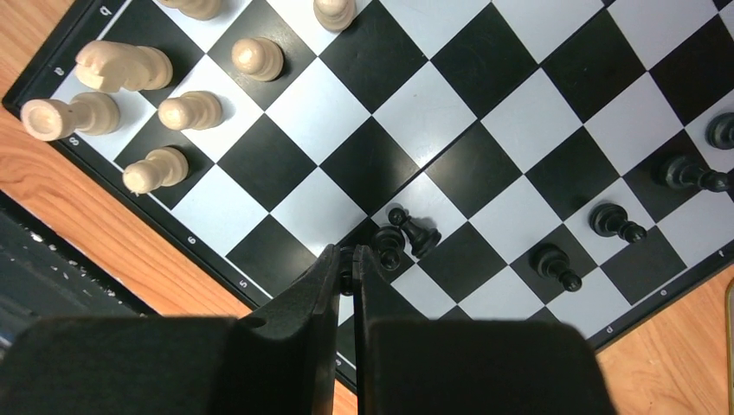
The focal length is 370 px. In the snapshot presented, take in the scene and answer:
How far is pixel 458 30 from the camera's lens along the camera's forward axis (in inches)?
5.72

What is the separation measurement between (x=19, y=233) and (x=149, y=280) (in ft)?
0.217

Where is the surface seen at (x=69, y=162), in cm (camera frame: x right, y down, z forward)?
(-14.0, -2.1, 17.6)

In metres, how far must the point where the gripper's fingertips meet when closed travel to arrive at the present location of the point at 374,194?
0.031

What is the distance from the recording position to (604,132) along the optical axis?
15.9cm

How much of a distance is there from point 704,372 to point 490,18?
0.245 metres

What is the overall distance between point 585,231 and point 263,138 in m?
0.152

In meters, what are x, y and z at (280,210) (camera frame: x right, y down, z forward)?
(-0.037, 0.002, 0.168)

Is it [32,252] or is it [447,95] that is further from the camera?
[32,252]

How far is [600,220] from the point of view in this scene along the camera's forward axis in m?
0.166

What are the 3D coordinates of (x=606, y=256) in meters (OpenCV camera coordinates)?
(0.116, 0.025, 0.177)

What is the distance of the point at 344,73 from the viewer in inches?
5.90

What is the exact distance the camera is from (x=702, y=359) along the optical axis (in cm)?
21.9

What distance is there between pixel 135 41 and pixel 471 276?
17.6 cm

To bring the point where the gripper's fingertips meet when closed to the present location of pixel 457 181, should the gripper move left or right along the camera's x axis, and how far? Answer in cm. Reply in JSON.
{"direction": "right", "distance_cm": 4.7}

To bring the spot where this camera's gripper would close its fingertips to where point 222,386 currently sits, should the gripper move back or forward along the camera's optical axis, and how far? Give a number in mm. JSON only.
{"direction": "back", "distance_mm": 117}

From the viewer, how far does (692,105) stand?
15.6cm

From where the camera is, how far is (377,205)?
16.7cm

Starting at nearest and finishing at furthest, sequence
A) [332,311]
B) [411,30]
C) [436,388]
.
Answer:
1. [436,388]
2. [332,311]
3. [411,30]

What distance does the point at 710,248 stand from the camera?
177 millimetres

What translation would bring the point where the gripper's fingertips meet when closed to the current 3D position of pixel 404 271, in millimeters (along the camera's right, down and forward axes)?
(26, 12, 29)

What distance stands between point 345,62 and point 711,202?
6.99 inches

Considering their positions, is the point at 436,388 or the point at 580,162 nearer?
the point at 436,388

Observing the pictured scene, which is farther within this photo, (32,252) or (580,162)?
(32,252)

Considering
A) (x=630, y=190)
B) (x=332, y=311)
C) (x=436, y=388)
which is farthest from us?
(x=630, y=190)

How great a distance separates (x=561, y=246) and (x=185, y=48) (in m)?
0.185

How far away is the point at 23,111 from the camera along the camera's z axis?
4.85 inches
